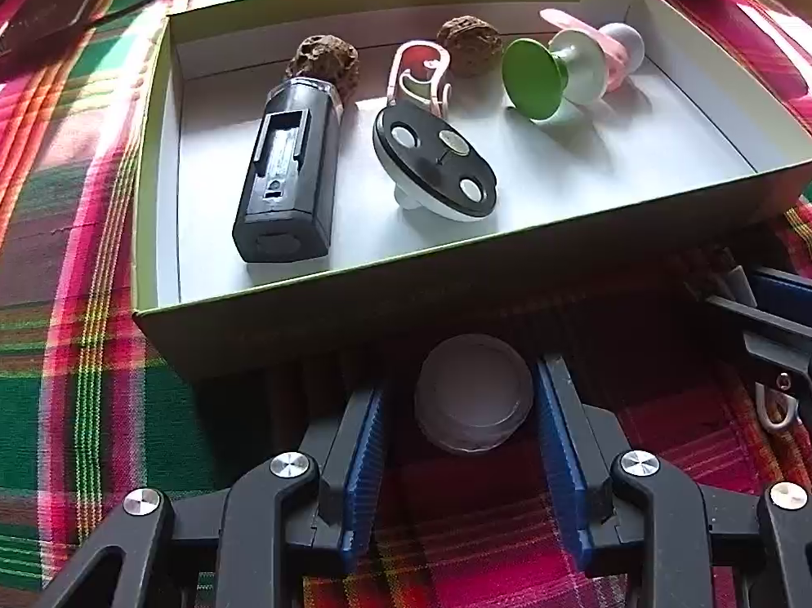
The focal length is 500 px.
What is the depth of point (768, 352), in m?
0.113
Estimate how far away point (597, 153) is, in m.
0.195
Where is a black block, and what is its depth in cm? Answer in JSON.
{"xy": [290, 176], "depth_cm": 13.8}
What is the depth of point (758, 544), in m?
0.060
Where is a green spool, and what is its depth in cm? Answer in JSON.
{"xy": [547, 78], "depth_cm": 18.3}
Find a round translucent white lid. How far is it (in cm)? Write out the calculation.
Location: (474, 392)
Edge pixels: (473, 334), (473, 454)
Span in the image = 454 − 334 = 120 px
Physical span ≈ 2.9 cm
Depth = focal length × physical span / span in the image = 500 × 2.9 / 120 = 12.1 cm
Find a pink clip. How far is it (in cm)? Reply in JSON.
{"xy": [421, 74], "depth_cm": 19.3}
